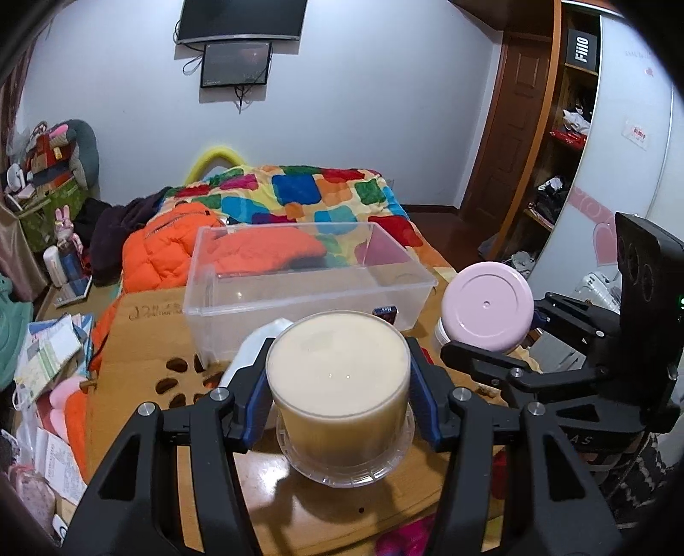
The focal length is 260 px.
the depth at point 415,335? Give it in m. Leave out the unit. 0.313
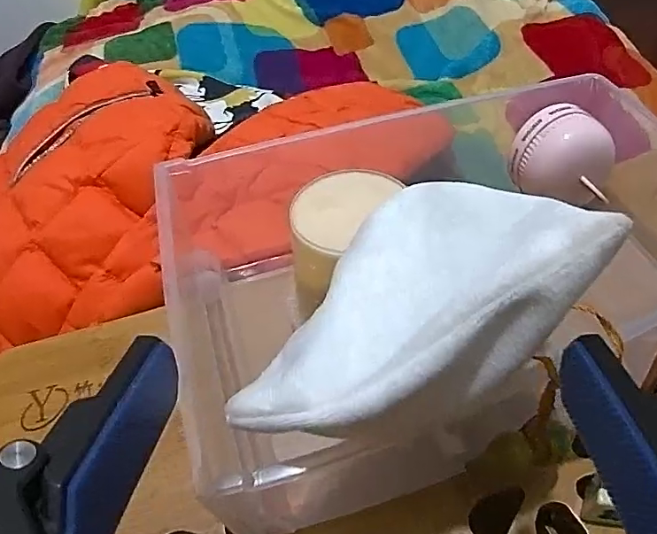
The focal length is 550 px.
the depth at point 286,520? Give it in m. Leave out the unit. 0.181
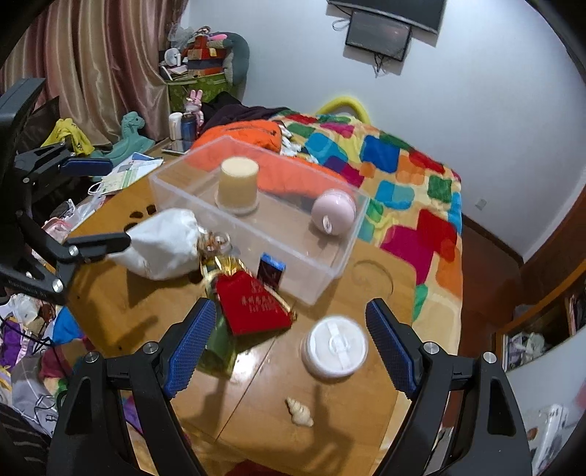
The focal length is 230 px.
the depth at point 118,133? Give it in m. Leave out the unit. 1.303
